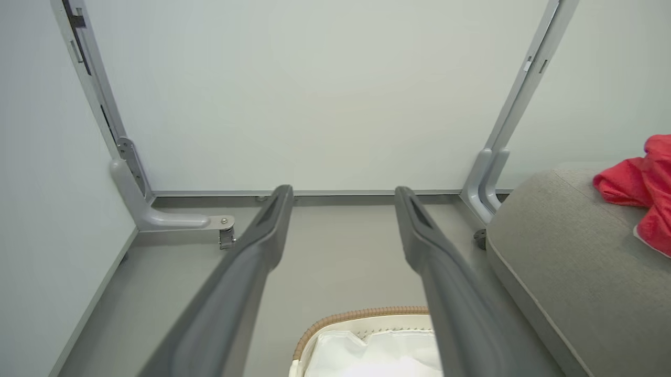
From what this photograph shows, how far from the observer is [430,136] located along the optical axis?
70.9cm

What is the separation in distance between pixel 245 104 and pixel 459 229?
71.6 centimetres

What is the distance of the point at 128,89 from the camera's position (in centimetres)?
52.3

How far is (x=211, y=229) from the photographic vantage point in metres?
0.609

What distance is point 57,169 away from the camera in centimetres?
35.8

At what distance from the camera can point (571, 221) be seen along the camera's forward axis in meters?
0.437

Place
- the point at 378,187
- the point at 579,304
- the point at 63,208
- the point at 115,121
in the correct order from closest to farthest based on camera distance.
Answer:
the point at 63,208
the point at 579,304
the point at 115,121
the point at 378,187

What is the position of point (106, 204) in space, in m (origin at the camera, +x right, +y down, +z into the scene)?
(-0.436, 0.049, 0.467)

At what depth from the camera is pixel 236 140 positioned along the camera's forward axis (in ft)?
2.058

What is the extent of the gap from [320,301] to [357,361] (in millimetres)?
166

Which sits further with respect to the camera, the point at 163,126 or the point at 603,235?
the point at 163,126

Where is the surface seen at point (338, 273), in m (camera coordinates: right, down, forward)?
(0.007, 0.232, 0.630)

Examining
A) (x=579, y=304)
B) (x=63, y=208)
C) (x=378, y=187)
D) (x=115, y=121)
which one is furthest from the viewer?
(x=378, y=187)

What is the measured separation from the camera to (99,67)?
0.485 metres

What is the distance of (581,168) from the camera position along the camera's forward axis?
49.3 cm

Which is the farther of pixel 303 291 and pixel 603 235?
pixel 303 291

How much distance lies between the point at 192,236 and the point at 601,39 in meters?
1.181

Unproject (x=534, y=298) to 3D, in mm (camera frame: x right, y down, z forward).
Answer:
(396, 237, 491)

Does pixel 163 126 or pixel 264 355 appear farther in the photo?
pixel 163 126

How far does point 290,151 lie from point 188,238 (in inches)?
13.80

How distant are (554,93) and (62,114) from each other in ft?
3.570

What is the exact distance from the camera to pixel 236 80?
0.550 metres

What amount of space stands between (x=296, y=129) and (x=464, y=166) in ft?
1.724
